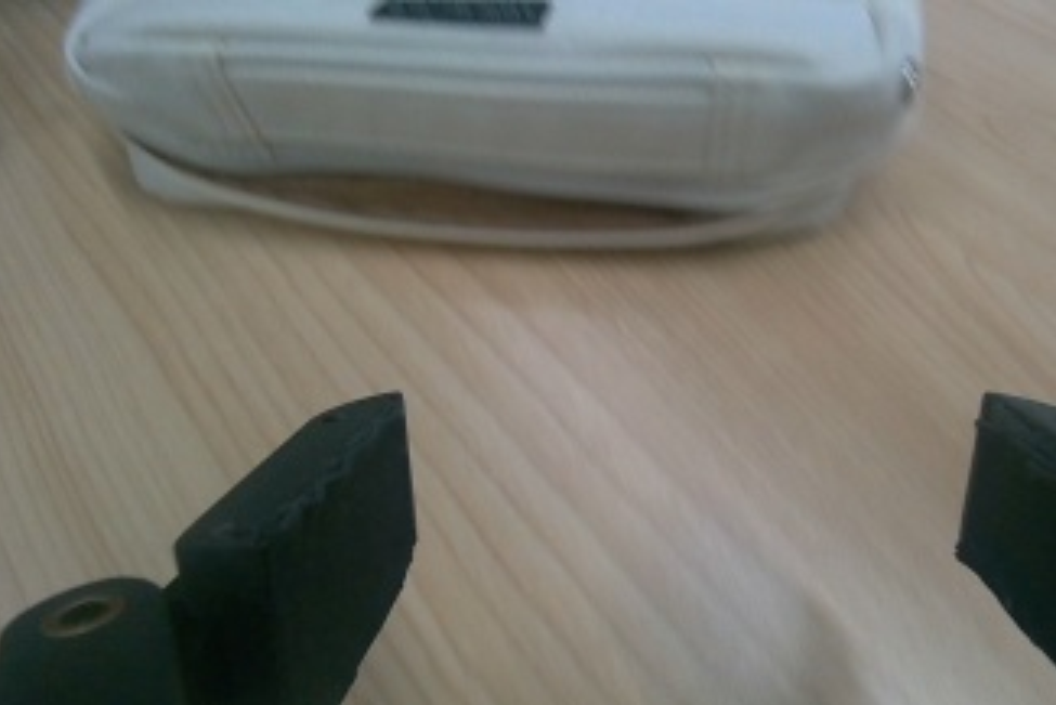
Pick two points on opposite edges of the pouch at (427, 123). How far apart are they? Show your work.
True size ≈ 20.1 cm
Edge pixels: (115, 123), (904, 123)
Apparent size = 904 − 115 = 789 px
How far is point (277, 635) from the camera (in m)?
0.064
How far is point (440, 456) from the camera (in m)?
0.157
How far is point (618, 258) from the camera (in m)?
0.187
